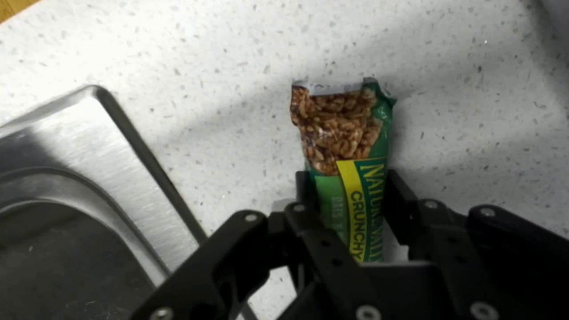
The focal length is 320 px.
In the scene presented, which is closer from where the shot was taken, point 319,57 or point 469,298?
point 469,298

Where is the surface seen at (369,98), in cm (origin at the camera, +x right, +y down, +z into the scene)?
(3.7, -2.6, 14.6)

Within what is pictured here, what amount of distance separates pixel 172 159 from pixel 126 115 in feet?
0.106

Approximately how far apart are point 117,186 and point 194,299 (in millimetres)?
121

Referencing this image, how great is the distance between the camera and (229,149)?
172 millimetres

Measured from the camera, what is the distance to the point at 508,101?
6.31 inches

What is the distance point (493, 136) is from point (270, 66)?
118 millimetres

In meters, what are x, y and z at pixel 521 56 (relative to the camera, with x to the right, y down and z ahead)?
(0.111, -0.047, 0.154)

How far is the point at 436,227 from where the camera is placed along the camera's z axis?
10.5 cm

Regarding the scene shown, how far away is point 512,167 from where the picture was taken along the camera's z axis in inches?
6.72

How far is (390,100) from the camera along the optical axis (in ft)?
0.507

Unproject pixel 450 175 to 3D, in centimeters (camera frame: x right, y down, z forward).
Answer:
(8.7, 1.0, 17.3)

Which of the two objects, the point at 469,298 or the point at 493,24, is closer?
the point at 469,298

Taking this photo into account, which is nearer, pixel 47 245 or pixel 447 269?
pixel 447 269

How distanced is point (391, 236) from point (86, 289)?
348mm

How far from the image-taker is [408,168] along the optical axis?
0.173m

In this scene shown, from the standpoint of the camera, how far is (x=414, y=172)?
17.3 centimetres

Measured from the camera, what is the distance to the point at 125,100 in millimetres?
166

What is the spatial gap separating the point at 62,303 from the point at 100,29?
1.154 feet

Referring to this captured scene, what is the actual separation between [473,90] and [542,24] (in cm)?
3.9

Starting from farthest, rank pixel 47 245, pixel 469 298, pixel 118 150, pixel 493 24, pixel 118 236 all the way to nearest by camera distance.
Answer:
pixel 47 245, pixel 118 236, pixel 118 150, pixel 493 24, pixel 469 298

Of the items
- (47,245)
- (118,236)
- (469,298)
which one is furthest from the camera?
(47,245)

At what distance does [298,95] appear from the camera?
0.493 feet
